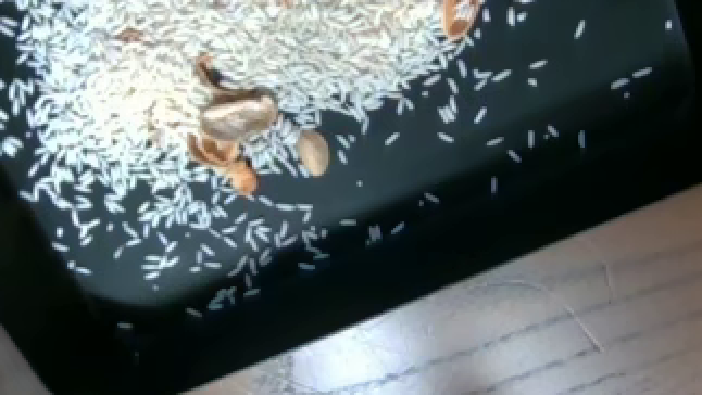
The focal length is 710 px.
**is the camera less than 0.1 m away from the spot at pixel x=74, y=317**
No

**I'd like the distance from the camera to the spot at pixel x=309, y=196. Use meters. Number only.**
0.270

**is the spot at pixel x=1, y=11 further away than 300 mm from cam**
No

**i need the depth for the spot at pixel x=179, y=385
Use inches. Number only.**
10.3

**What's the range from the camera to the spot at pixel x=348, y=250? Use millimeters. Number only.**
278

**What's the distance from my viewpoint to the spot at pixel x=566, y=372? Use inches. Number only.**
11.7

